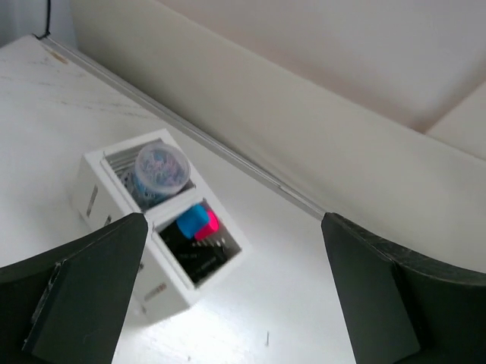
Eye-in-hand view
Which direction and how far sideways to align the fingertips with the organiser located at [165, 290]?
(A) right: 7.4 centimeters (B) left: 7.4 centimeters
(B) left: 7.4 centimeters
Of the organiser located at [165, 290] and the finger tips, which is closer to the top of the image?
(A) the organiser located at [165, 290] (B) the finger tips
(B) the finger tips
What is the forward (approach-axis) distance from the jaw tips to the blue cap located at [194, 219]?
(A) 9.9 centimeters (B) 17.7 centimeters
(A) 9.9 centimeters
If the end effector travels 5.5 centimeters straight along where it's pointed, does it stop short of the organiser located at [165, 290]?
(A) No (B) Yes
(A) No
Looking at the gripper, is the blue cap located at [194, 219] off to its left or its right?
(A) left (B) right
(A) left
